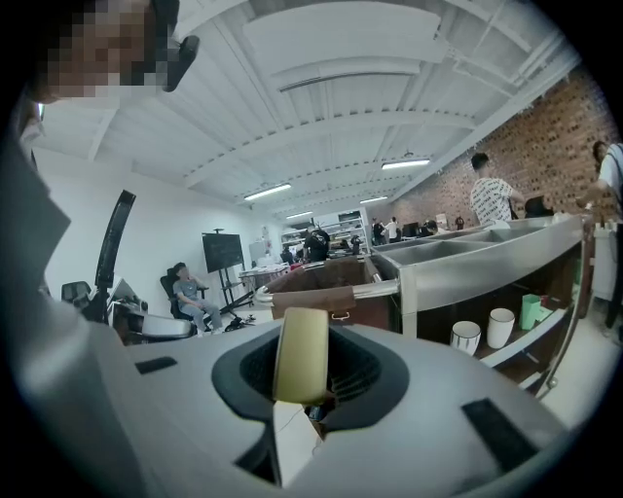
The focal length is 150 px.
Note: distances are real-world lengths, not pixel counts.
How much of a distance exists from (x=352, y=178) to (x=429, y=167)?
2218 millimetres

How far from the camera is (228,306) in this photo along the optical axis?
2.786 meters

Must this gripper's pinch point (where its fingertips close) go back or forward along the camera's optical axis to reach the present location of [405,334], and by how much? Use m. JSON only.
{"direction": "forward", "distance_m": 0.101}

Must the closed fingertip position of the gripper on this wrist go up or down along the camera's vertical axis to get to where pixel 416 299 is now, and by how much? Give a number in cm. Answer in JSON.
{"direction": "down", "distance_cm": 3.4}

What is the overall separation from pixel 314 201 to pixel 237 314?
148.61 inches

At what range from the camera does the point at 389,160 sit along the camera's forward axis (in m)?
3.129

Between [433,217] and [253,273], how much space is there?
4.870m

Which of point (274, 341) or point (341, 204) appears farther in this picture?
point (341, 204)

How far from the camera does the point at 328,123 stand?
1.887 meters

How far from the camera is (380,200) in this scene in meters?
4.663

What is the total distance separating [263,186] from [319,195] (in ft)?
5.973

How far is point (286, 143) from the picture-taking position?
2.028 m

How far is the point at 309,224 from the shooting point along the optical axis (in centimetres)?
478.1

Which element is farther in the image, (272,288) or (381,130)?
(381,130)

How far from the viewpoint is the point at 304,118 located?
1.779 m

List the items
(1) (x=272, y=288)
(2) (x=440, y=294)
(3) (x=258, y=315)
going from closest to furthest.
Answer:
(2) (x=440, y=294) → (1) (x=272, y=288) → (3) (x=258, y=315)

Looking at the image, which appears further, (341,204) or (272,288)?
(341,204)

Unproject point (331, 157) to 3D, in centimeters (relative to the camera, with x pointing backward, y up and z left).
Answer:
(-285.9, 190.8, -41.1)

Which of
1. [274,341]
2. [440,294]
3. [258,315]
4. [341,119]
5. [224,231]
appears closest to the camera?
[274,341]

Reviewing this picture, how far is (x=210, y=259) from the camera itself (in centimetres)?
270.2

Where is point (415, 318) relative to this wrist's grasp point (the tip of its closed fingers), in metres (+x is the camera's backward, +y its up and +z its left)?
(-0.095, -0.070, -0.180)

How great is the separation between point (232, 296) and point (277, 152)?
3.159 meters

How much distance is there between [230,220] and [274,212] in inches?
62.35

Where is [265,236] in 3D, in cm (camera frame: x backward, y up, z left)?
(-442.8, 27.2, 146.5)

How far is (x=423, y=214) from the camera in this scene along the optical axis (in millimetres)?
3510

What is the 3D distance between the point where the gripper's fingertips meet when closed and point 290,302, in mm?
177

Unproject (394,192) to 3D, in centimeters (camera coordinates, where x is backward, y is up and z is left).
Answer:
(-440.9, 181.0, -278.1)
